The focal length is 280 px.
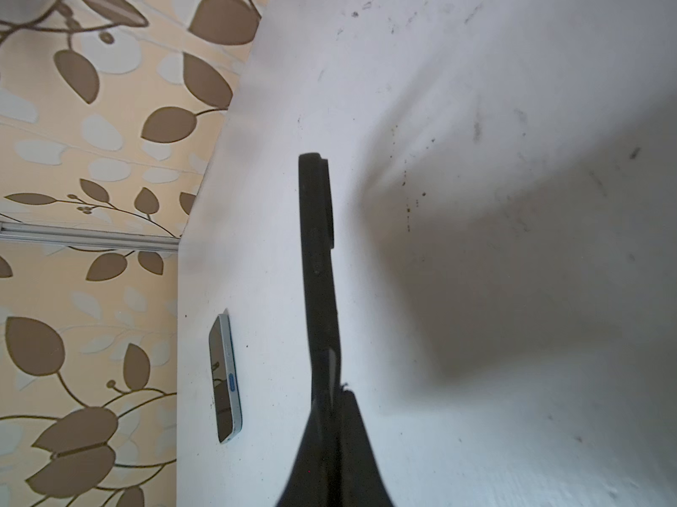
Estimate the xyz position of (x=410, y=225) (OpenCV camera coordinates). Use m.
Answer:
(0.042, -0.015, 0.165)

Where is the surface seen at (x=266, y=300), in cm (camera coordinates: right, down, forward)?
(-8.0, 4.9, 31.6)

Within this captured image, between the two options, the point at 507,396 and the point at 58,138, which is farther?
the point at 58,138

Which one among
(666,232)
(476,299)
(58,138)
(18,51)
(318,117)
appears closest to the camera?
(666,232)

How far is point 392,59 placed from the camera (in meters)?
0.185

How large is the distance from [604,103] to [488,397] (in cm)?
11.5

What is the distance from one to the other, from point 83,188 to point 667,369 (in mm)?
886

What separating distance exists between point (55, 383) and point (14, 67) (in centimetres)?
59.8

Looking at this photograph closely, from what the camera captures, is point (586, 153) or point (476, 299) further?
point (476, 299)

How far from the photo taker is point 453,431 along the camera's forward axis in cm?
13.7

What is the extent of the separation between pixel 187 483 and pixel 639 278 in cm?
72.8

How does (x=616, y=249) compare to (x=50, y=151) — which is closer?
(x=616, y=249)

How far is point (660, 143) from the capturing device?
0.295ft

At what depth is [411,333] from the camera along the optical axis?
16.0 centimetres

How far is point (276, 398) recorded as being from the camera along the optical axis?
0.280 metres

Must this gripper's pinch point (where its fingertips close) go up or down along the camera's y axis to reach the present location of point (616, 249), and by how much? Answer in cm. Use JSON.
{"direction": "up", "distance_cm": 5.0}

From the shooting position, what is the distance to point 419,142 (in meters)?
0.164

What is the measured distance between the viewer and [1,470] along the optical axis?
549mm

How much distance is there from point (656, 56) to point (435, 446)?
0.551 feet

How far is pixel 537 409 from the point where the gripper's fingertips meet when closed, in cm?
8.1

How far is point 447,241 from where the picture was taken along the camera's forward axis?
14.6 cm

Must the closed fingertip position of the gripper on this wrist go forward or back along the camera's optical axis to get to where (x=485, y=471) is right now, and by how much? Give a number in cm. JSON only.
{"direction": "forward", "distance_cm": 3.0}

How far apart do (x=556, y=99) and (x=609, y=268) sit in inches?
2.51

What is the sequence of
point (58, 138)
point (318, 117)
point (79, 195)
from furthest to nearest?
point (79, 195), point (58, 138), point (318, 117)

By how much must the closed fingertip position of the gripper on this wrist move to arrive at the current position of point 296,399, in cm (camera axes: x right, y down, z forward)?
(-3.5, 7.1, 15.6)

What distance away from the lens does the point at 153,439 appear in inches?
27.31

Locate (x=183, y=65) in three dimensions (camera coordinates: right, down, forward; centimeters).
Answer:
(-25.6, -29.2, 45.8)
